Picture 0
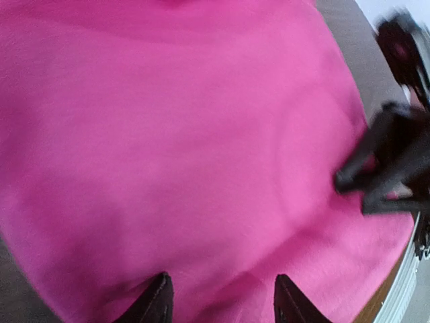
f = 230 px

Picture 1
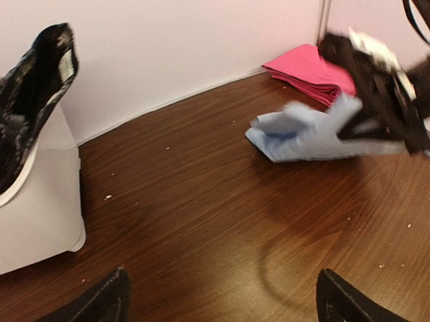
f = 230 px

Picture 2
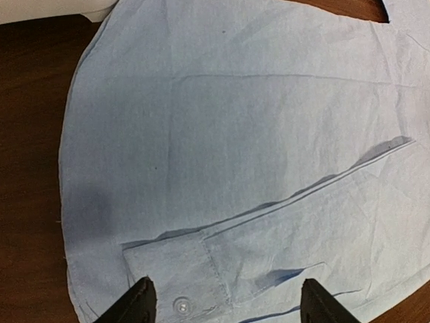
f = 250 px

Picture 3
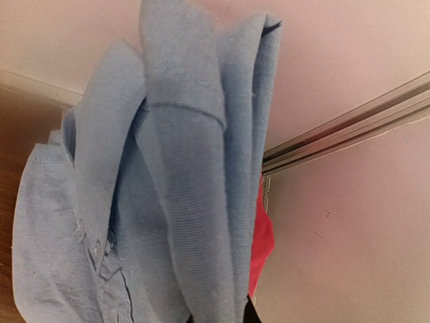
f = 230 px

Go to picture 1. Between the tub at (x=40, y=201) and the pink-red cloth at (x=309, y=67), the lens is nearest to the tub.
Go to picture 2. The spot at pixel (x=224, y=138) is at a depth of 0.190 meters.
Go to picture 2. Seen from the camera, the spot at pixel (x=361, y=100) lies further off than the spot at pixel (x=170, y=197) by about 0.054 meters.
